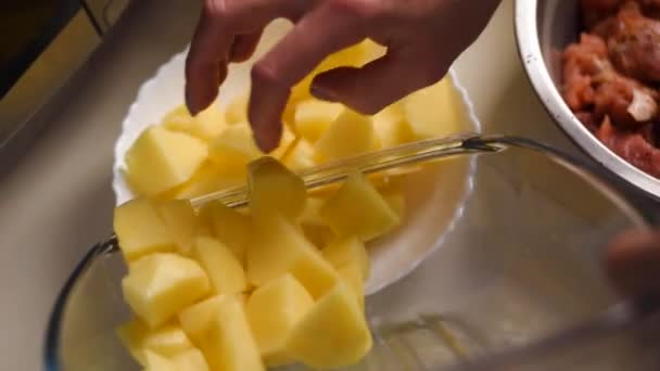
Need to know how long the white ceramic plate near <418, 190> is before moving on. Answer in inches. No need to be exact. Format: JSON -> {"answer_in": 7}
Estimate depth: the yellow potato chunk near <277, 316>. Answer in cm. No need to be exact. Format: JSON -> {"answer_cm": 58}
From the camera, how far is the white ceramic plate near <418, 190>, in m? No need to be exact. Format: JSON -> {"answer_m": 0.66}
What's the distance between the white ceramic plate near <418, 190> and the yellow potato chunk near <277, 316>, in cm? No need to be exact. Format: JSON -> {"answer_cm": 13}
